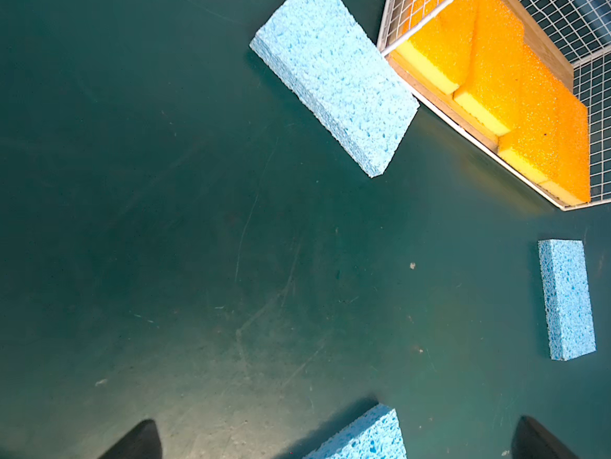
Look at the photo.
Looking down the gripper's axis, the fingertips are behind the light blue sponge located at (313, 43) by 19.0 cm.
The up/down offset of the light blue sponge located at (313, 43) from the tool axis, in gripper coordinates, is 8.0 cm up.
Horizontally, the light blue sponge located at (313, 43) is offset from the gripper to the left.
